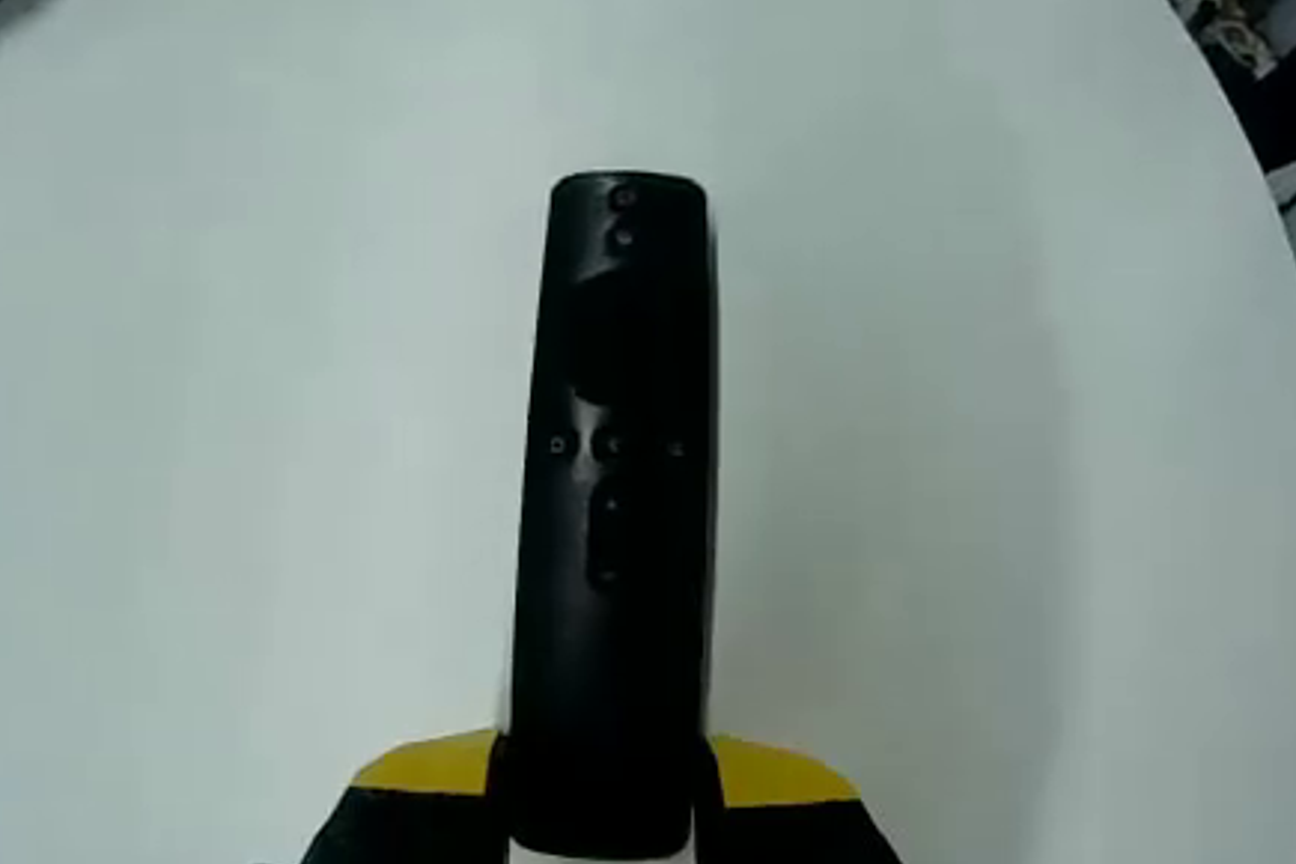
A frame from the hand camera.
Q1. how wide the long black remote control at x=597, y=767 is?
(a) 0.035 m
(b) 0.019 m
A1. a

